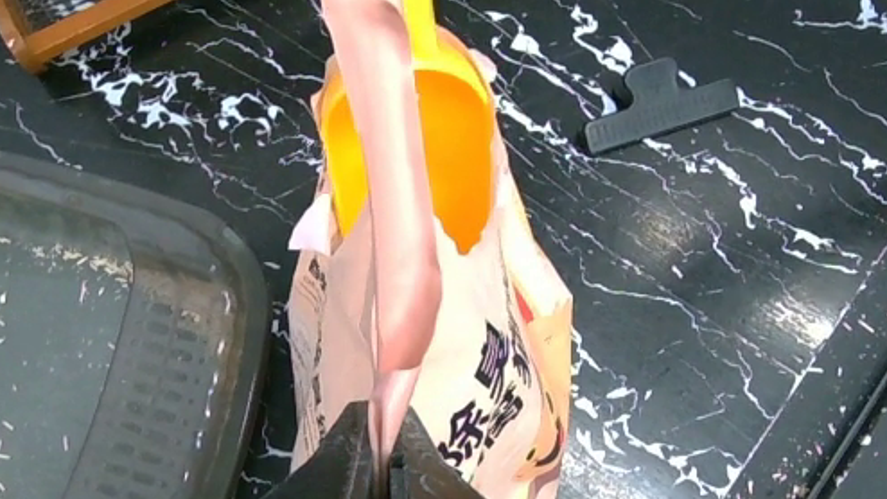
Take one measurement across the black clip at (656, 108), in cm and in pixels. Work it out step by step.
Real span ~ 4.4 cm
Edge pixels: (643, 65), (664, 133)
Span in the image = sqrt((664 - 643)**2 + (133 - 65)**2) = 71 px
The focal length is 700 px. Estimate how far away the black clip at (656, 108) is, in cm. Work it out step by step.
Depth = focal length * real span / span in the image = 700 * 4.4 / 71 = 43.4 cm
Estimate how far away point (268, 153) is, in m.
0.457
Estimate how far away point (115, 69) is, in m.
0.483
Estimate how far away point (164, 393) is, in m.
0.335
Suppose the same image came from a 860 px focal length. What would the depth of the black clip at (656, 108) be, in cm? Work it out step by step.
Depth = focal length * real span / span in the image = 860 * 4.4 / 71 = 53.3 cm
